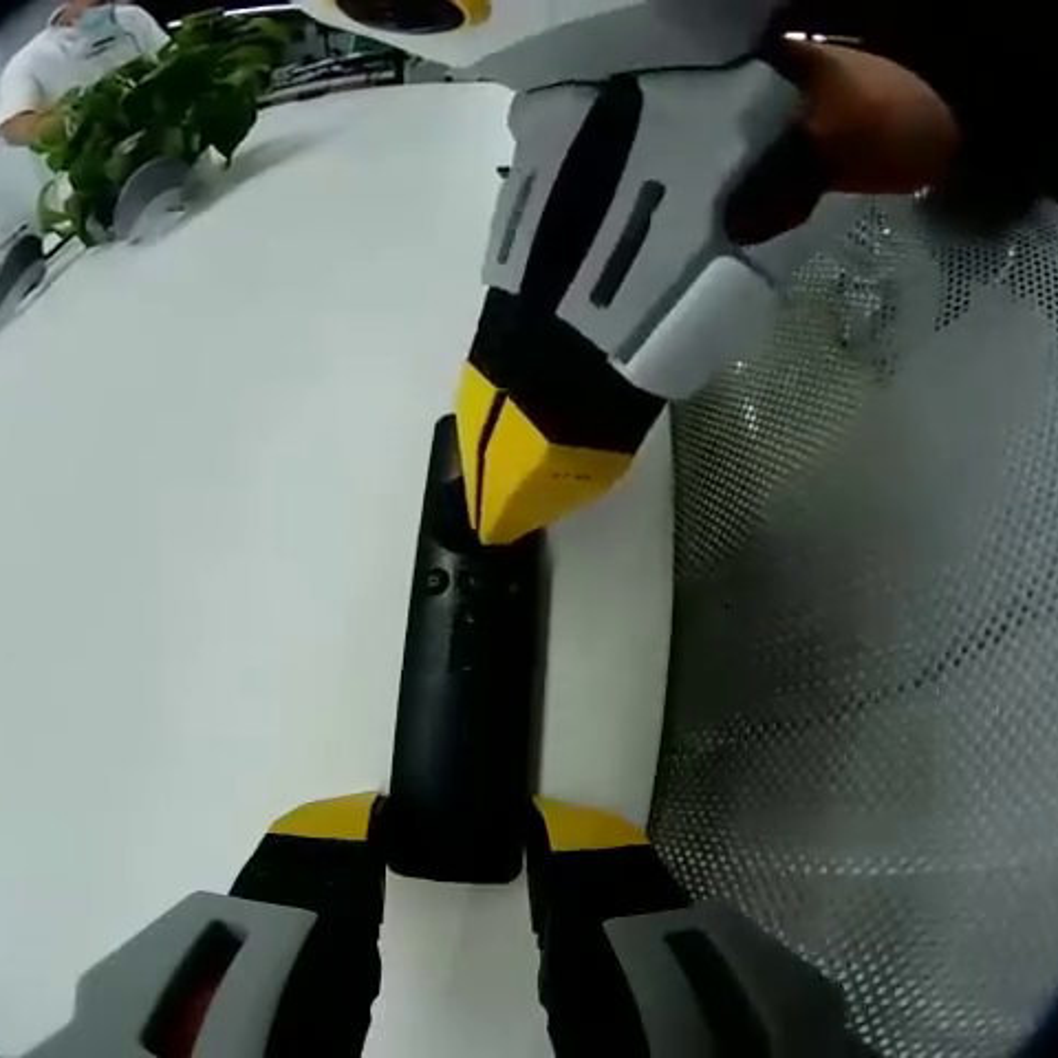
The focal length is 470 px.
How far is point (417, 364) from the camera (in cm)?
19.3
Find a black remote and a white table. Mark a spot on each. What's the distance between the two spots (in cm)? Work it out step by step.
Black remote: at (461, 706), depth ≈ 12.3 cm
White table: at (175, 552), depth ≈ 15.8 cm
Offset in the image plane ≈ 12.1 cm
Depth offset = 15.8 - 12.3 = 3.5 cm
Distance = √(offset in the image plane² + depth offset²) = √(12.1² + 3.5²) = 12.6 cm
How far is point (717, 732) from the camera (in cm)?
12.1
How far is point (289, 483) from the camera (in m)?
0.169
